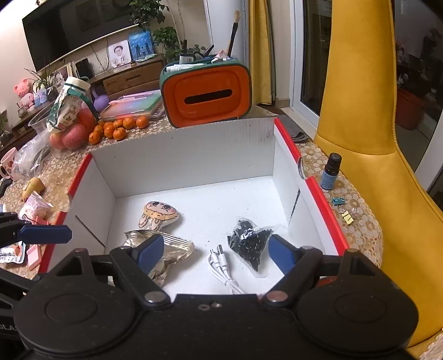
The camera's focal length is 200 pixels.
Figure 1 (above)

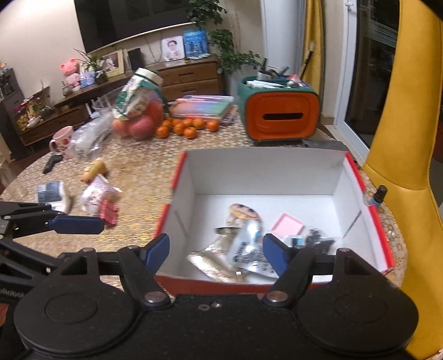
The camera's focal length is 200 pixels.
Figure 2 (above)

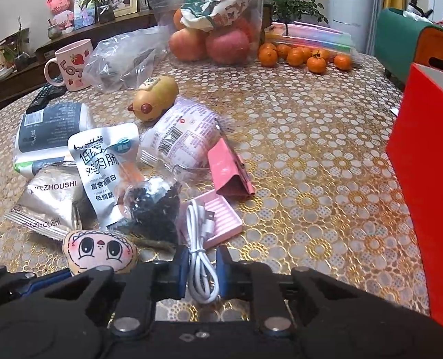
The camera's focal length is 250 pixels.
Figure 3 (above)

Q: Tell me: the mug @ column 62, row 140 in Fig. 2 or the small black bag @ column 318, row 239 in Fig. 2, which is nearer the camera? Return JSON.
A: {"answer": "small black bag"}
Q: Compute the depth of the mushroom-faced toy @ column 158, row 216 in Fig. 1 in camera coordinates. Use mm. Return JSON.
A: {"answer_mm": 270}
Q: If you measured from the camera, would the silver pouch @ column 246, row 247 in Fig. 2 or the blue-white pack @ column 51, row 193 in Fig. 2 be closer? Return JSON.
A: {"answer": "silver pouch"}
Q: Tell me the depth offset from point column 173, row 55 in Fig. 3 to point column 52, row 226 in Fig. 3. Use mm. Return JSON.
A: {"answer_mm": -299}
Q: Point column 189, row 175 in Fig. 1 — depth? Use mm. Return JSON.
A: {"answer_mm": 321}
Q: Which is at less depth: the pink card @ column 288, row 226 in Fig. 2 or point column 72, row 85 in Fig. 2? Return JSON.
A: {"answer": "pink card @ column 288, row 226 in Fig. 2"}
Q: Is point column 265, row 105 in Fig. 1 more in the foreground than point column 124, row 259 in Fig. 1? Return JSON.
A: {"answer": false}
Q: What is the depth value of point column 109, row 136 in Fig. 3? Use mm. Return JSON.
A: {"answer_mm": 231}
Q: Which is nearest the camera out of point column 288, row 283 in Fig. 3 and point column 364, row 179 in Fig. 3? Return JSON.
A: {"answer": "point column 288, row 283 in Fig. 3"}
